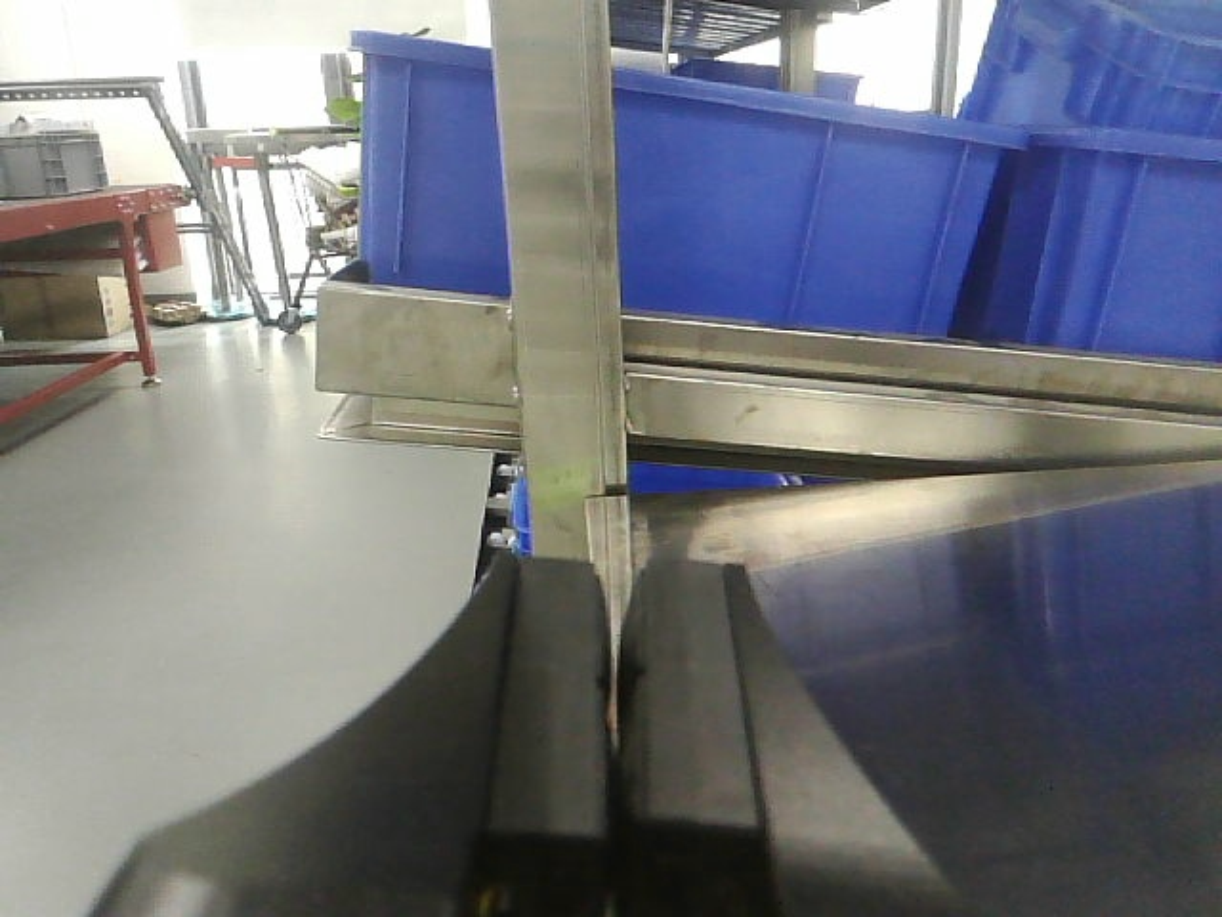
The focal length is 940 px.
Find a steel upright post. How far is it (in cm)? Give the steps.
Location: (562, 287)
Edge pixels: (513, 308), (620, 303)
Span in the image = √((620 − 513)² + (308 − 303)²) = 107 px
Actual span ≈ 6.1 cm
Depth = focal length × actual span ÷ span in the image = 940 × 6.1 ÷ 107 = 53.6 cm
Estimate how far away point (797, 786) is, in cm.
7.4
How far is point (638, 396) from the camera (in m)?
0.584
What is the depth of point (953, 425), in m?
0.613
